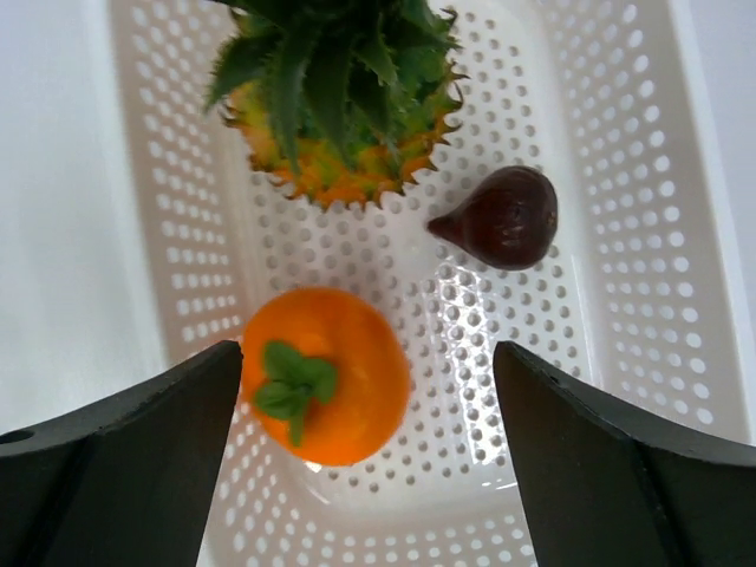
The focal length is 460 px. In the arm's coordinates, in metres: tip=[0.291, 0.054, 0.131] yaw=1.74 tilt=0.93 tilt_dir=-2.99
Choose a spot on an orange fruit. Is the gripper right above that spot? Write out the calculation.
Orange fruit: at (326, 366)
Going straight down, the gripper lands at: (364, 340)
Gap right in the picture: about -0.015 m
Gap up in the picture: about -0.011 m
Picture right, in the arm's axes = (cos(yaw), sin(yaw)) = (cos(1.74), sin(1.74)) = (-0.168, 0.986)
Picture up, in the arm's axes = (-sin(yaw), cos(yaw)) = (-0.986, -0.168)
Move = gap right * picture right + gap up * picture up = -0.015 * (-0.168, 0.986) + (-0.011) * (-0.986, -0.168) = (0.013, -0.013) m
Target = tip + move = (0.291, 0.054) + (0.013, -0.013) = (0.304, 0.041) m
Length of the move = sqrt(0.013^2 + (-0.013)^2) = 0.018 m
Lined up (within 0.02 m)? 0.018 < 0.02, so yes
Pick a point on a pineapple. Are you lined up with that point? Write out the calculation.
Pineapple: at (334, 88)
Going straight down, the gripper lands at: (364, 340)
Gap right in the picture: about -0.008 m
Gap up in the picture: about 0.064 m
Picture right, in the arm's axes = (cos(yaw), sin(yaw)) = (cos(1.74), sin(1.74)) = (-0.168, 0.986)
Picture up, in the arm's axes = (-sin(yaw), cos(yaw)) = (-0.986, -0.168)
Move = gap right * picture right + gap up * picture up = -0.008 * (-0.168, 0.986) + 0.064 * (-0.986, -0.168) = (-0.062, -0.019) m
Target = tip + move = (0.291, 0.054) + (-0.062, -0.019) = (0.229, 0.035) m
Length of the move = sqrt((-0.062)^2 + (-0.019)^2) = 0.065 m
Lined up (within 0.02 m)? 0.065 >= 0.02, so no
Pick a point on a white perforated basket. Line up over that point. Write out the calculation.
White perforated basket: at (579, 93)
Going straight down, the gripper lands at: (364, 340)
Gap right in the picture: about 0.117 m
Gap up in the picture: about 0.130 m
Picture right, in the arm's axes = (cos(yaw), sin(yaw)) = (cos(1.74), sin(1.74)) = (-0.168, 0.986)
Picture up, in the arm's axes = (-sin(yaw), cos(yaw)) = (-0.986, -0.168)
Move = gap right * picture right + gap up * picture up = 0.117 * (-0.168, 0.986) + 0.130 * (-0.986, -0.168) = (-0.148, 0.094) m
Target = tip + move = (0.291, 0.054) + (-0.148, 0.094) = (0.143, 0.148) m
Length of the move = sqrt((-0.148)^2 + 0.094^2) = 0.175 m
Already lined up (within 0.02 m)? 0.175 >= 0.02, so no
